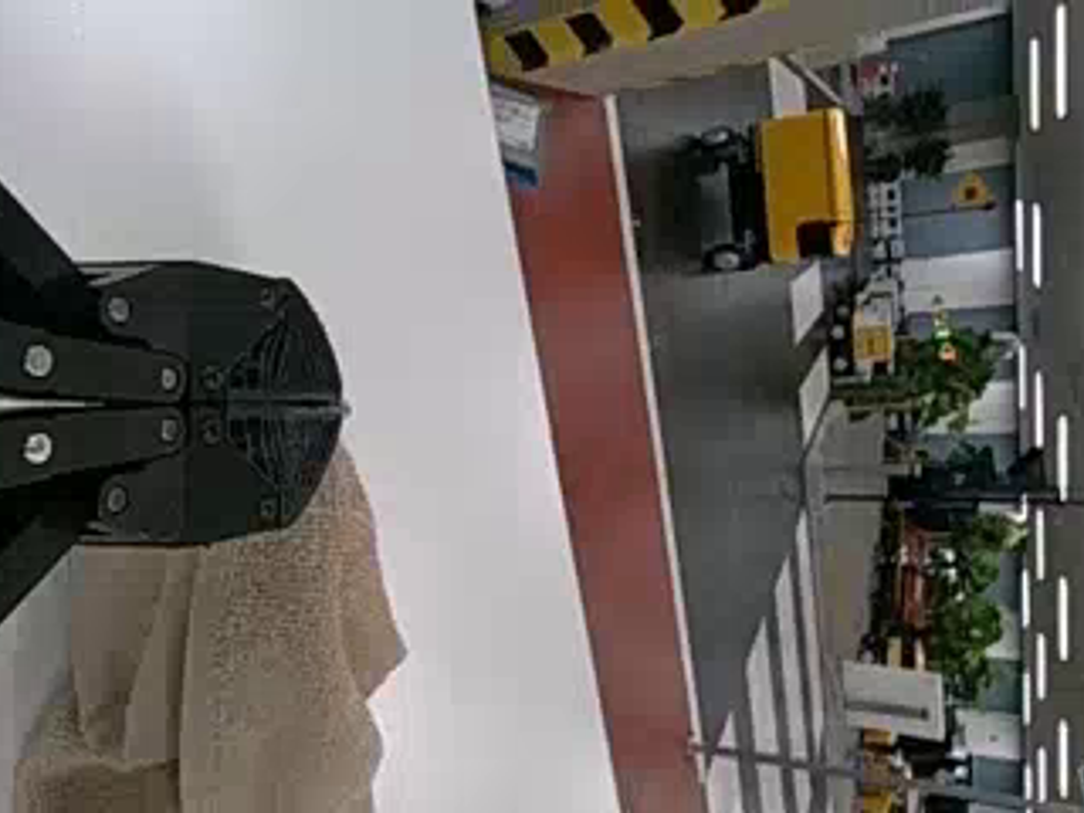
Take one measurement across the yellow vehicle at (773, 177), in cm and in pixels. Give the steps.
Actual size ≈ 70.0 cm
Edge pixels: (766, 124), (784, 262)
Apparent size = √((784 - 766)² + (262 - 124)²) = 139 px
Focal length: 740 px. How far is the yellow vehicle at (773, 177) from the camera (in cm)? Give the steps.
Distance = focal length · actual size / apparent size = 740 · 70.0 / 139 = 372.7 cm
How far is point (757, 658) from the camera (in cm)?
468.1
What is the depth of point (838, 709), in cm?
697.4
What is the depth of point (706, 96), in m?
4.196
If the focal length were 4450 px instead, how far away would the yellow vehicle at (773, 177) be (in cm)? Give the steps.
Distance = focal length · actual size / apparent size = 4450 · 70.0 / 139 = 2241.0 cm
